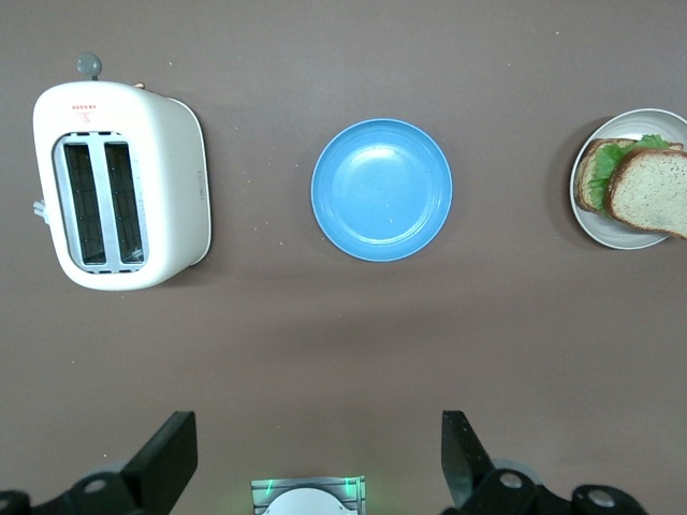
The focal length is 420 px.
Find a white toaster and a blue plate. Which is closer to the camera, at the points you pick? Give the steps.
White toaster: pixel (120, 150), depth ≈ 45.2 cm
Blue plate: pixel (382, 188), depth ≈ 59.9 cm
Comparison: 45.2 < 59.9
Closer: white toaster
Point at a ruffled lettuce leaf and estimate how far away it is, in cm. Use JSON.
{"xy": [612, 155], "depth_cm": 57.0}
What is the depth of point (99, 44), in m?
0.552
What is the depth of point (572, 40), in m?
0.567
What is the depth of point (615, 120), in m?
0.571
